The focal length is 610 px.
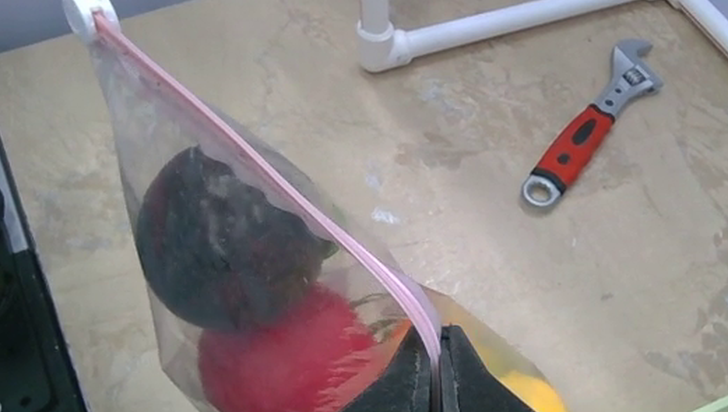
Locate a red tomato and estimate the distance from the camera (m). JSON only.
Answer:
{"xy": [289, 365], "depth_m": 0.190}

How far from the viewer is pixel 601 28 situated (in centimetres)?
63.9

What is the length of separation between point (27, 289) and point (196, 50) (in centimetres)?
26.9

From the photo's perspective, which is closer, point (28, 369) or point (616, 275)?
point (28, 369)

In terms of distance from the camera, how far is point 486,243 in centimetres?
49.3

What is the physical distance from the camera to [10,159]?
54.6 cm

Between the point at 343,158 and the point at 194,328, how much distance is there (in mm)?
344

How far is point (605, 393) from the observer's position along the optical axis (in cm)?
42.3

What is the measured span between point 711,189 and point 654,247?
95mm

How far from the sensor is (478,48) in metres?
0.620

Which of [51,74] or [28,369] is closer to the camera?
[28,369]

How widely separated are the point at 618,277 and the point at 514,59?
255 mm

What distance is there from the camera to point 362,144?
21.72 inches

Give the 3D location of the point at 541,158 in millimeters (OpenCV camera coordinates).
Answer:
(158, -42, 526)

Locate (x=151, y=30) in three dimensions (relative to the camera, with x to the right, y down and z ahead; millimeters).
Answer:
(-206, -172, 632)

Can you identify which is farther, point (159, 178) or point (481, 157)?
point (481, 157)

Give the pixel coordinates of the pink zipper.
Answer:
(261, 169)

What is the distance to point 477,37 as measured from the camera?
2.002 feet

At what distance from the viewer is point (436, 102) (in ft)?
1.899
